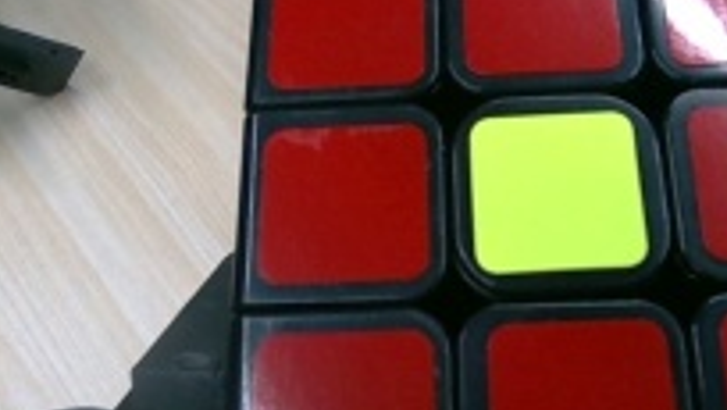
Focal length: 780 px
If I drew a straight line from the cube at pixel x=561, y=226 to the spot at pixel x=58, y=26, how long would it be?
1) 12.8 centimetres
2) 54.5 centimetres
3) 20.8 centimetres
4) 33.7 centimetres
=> 4) 33.7 centimetres
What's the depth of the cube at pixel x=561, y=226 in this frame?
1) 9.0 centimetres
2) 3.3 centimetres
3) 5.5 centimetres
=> 3) 5.5 centimetres
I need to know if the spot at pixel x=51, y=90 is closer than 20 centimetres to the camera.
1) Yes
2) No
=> 2) No
